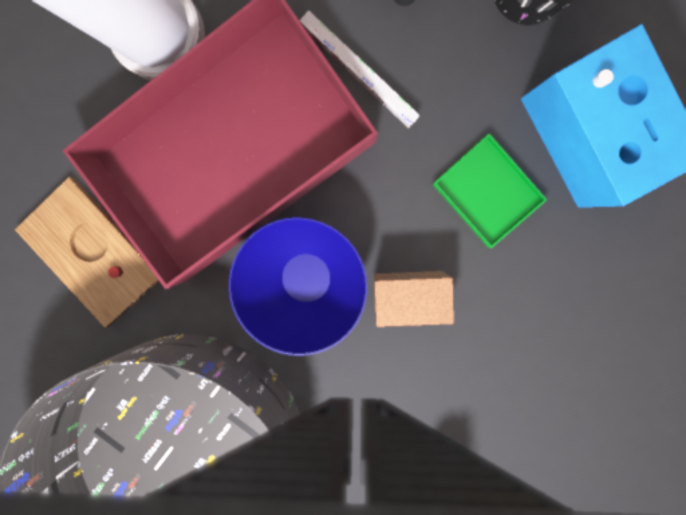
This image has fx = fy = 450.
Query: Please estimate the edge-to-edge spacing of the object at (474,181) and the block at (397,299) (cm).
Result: 5.0
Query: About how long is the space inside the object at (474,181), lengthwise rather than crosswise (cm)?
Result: 8.1
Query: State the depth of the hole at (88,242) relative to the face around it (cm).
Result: 0.8
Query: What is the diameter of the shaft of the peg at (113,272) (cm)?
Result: 1.2
